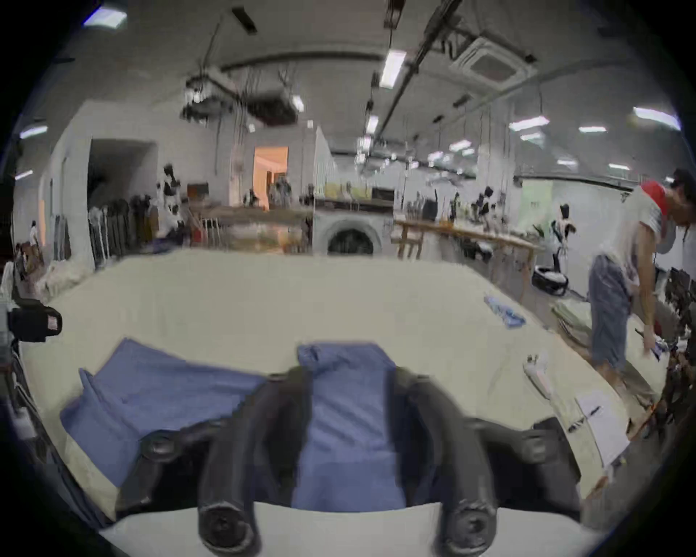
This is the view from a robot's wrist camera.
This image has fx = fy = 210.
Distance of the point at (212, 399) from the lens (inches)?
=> 10.1 in
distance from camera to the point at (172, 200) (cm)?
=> 268.7 cm
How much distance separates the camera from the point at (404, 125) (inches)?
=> 265.2 in
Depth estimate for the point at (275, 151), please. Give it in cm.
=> 545.7 cm
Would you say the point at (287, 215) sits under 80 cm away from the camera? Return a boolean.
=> False
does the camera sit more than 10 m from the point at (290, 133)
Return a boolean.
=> False
